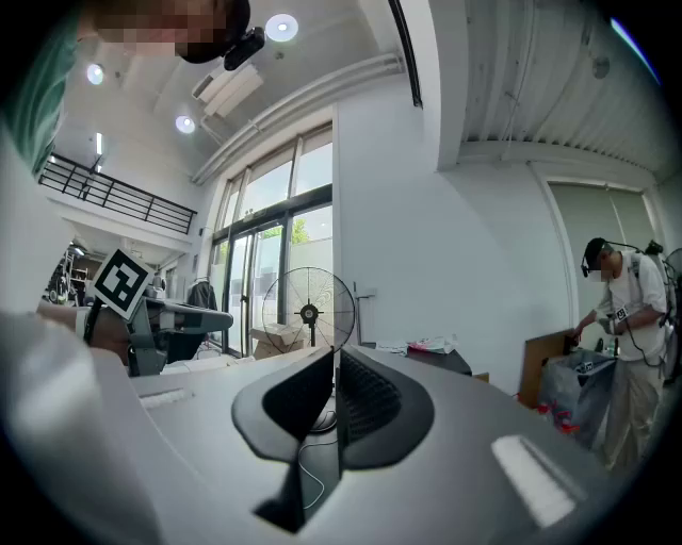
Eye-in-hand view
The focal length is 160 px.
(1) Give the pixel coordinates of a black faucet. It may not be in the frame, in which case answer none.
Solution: none
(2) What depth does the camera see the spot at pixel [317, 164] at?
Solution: 7.9 feet.
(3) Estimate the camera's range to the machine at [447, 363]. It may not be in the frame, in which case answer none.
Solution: 1.9 feet.
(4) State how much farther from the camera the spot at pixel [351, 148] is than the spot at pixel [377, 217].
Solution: 0.9 feet.
